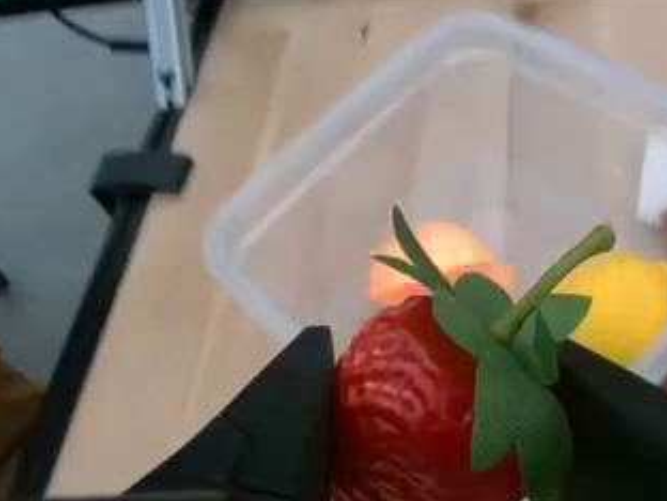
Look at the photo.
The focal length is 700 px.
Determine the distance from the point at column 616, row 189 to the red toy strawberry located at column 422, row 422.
About 0.261 m.
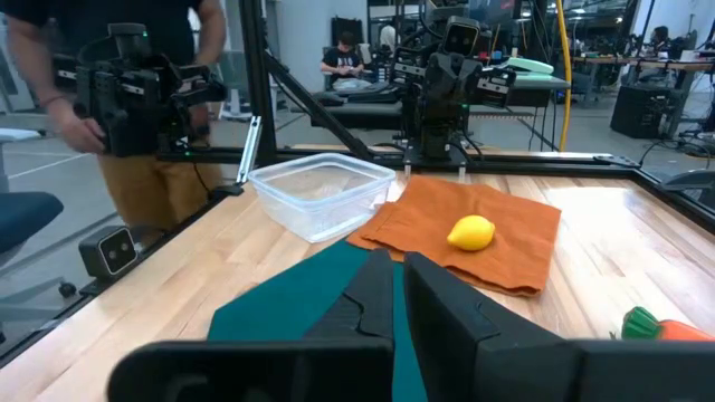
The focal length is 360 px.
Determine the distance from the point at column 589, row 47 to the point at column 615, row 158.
About 4.504 m.
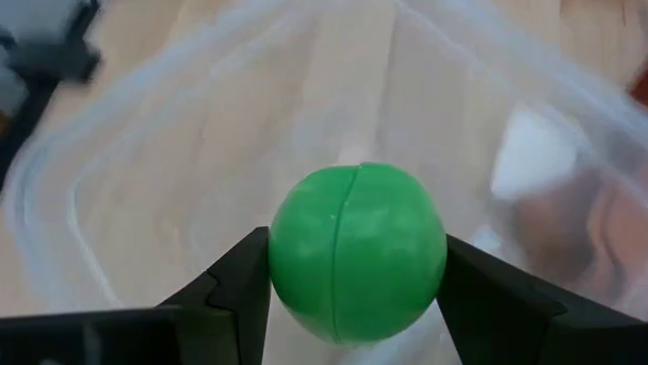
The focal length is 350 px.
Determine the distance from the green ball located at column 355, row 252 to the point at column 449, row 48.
About 0.167 m.
